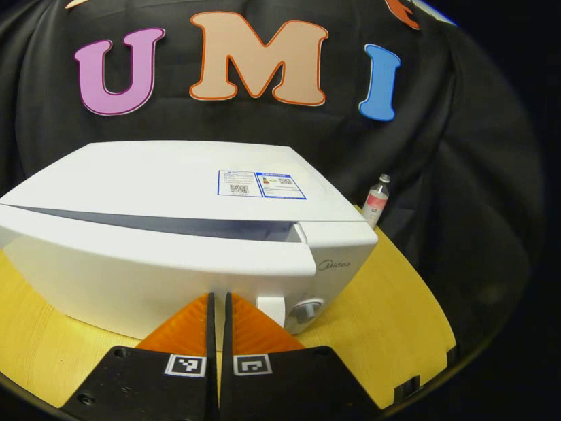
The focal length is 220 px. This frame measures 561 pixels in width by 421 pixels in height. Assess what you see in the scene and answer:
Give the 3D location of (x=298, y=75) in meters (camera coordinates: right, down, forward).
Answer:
(0.075, -0.390, 0.467)

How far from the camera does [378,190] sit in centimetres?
53.7

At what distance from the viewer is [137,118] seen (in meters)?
0.447

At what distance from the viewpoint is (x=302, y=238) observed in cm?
16.8

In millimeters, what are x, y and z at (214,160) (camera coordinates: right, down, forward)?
(-83, -75, 265)

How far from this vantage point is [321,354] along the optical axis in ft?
0.240

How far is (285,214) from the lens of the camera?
0.185 meters

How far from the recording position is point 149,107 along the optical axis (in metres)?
0.437

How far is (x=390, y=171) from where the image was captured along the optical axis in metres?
0.670

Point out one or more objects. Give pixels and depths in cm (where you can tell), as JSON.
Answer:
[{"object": "microwave oven", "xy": [166, 228]}, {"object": "small bottle", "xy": [376, 199], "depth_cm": 54.4}, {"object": "knob", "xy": [306, 311], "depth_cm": 22.0}, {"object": "yellow wooden table", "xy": [17, 323]}]

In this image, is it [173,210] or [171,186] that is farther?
[171,186]

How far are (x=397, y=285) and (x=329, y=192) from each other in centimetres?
39.8

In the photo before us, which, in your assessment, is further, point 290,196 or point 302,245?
point 290,196

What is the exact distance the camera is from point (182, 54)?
1.219 feet

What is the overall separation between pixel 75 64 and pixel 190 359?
2.742 ft

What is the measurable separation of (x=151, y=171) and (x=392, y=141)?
68.0 cm

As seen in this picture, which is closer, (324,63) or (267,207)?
(267,207)

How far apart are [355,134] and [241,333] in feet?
2.096
